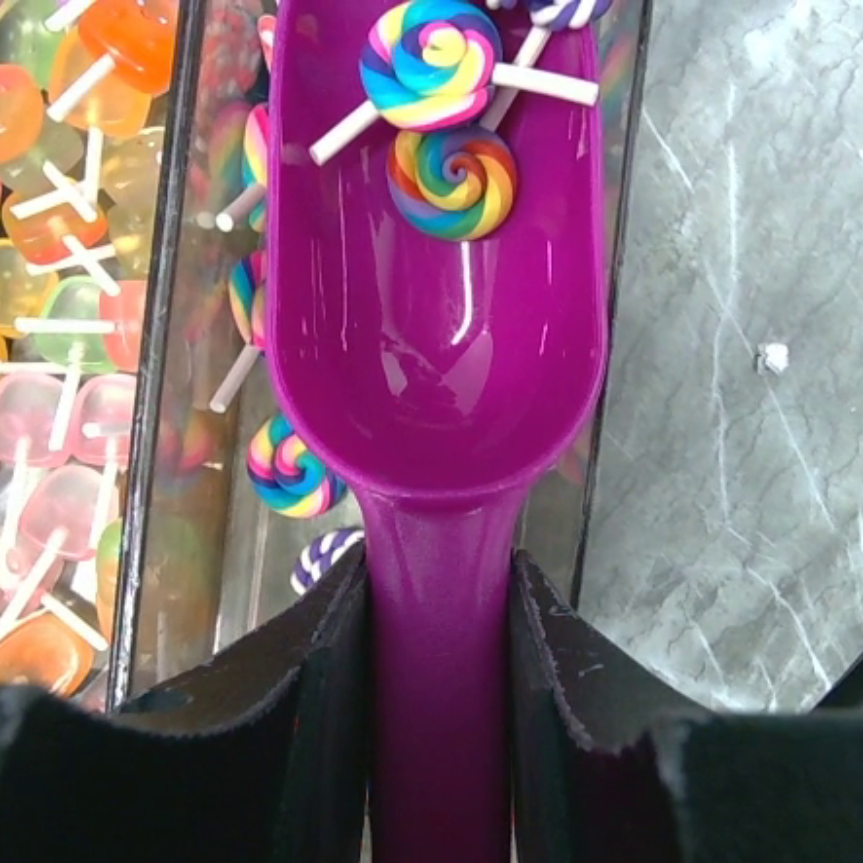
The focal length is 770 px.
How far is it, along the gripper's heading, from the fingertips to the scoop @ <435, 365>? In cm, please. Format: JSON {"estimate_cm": 3.2}
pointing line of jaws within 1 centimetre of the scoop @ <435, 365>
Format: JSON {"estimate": false}
